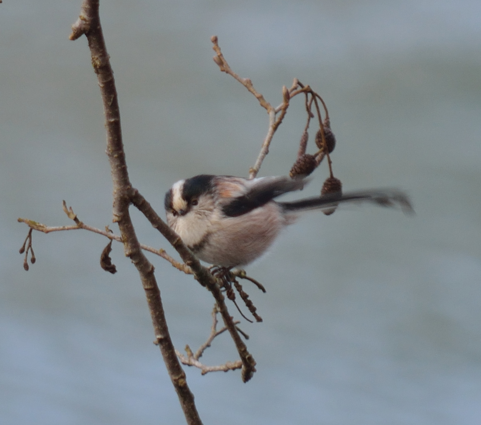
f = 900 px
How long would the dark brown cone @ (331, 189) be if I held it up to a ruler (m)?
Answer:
0.018 m.
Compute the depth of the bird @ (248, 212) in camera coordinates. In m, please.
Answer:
0.480 m.
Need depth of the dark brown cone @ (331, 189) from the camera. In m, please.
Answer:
0.432 m.
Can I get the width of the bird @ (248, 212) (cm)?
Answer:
4.3 cm.
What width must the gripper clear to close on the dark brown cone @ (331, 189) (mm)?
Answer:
10 mm.
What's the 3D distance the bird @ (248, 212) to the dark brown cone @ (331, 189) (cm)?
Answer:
6.3 cm.
